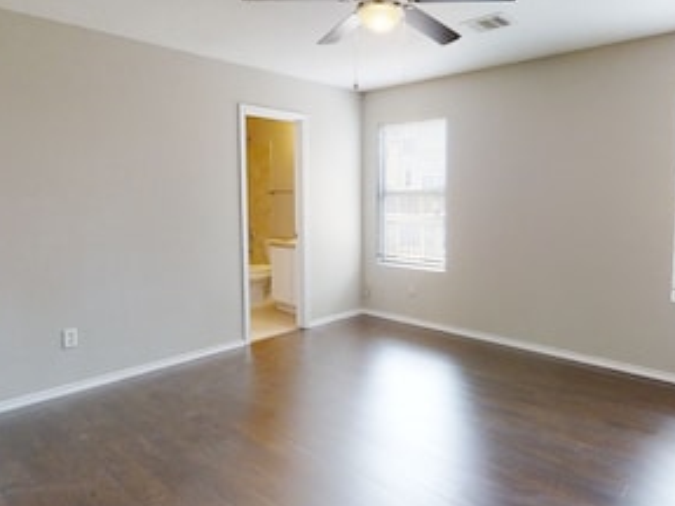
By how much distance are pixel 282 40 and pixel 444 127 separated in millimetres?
1821

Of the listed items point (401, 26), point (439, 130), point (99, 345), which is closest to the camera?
point (401, 26)

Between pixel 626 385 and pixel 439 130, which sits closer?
pixel 626 385

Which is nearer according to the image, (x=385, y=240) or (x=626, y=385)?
(x=626, y=385)

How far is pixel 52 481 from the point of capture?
101 inches

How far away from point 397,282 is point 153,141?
268cm

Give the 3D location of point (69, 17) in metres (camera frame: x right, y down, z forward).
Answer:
(-1.63, -1.48, 3.23)

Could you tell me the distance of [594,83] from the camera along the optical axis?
352 cm

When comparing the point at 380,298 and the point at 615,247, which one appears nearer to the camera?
the point at 615,247

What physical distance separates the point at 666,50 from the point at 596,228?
1320 millimetres

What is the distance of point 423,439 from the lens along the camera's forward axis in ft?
9.07

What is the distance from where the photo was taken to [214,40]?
142 inches

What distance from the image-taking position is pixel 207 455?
8.98 ft

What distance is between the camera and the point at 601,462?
2432 millimetres

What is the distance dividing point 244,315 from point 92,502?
7.32 feet

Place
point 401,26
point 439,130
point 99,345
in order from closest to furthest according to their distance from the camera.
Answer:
point 401,26, point 99,345, point 439,130

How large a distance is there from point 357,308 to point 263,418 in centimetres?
259

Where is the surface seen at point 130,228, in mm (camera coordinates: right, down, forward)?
(-1446, -195, 3789)

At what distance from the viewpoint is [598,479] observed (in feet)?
7.55

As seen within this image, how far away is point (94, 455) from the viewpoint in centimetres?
279

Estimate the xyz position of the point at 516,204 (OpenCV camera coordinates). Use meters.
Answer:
(1.56, -0.42, 4.14)

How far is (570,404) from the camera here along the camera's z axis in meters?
3.10

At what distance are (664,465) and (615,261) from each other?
161 cm
